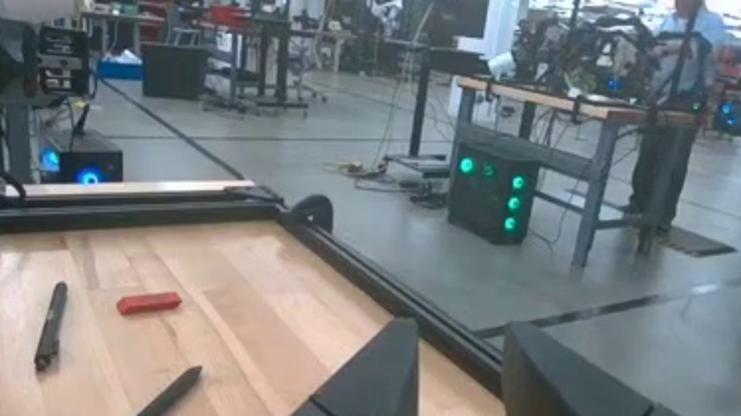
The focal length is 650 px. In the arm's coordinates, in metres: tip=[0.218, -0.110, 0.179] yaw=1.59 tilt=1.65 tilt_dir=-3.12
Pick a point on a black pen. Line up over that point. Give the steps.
Black pen: at (48, 347)
Going straight down, the gripper lands: below the picture
Offset right in the picture: about -0.242 m
Offset up in the picture: about 0.320 m
Picture right, in the arm's axes = (cos(yaw), sin(yaw)) = (cos(1.59), sin(1.59)) = (-0.019, 1.000)
Picture up, in the arm's axes = (-sin(yaw), cos(yaw)) = (-1.000, -0.019)
Move = offset right * picture right + offset up * picture up = -0.242 * (-0.019, 1.000) + 0.320 * (-1.000, -0.019) = (-0.315, -0.248) m
Target = tip + move = (0.218, -0.110) + (-0.315, -0.248) = (-0.097, -0.358) m
Length of the move = sqrt((-0.315)^2 + (-0.248)^2) = 0.401 m
Lined up to begin with (within 0.02 m)? 0.401 >= 0.02, so no
